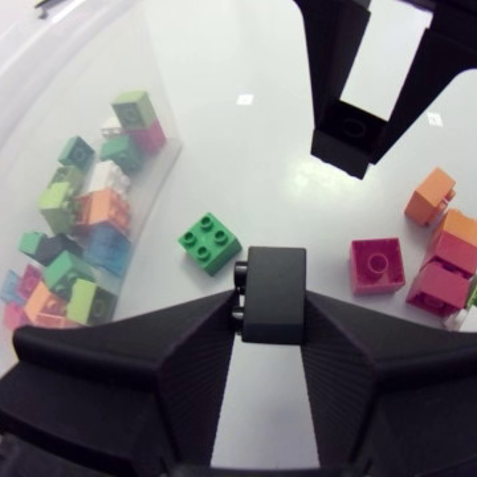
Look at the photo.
Any idea how wide the black brick is (millimetres)? Reply in plain English.
Answer:
Best guess: 20 mm.
At what distance from the camera does the black brick appear (millimetres)? Reply in plain English.
Answer:
It's roughly 98 mm from the lens.
how long is the black brick actually, not in the image
Report lengths in millimetres. Reply in plain English.
Answer:
About 34 mm, I think.
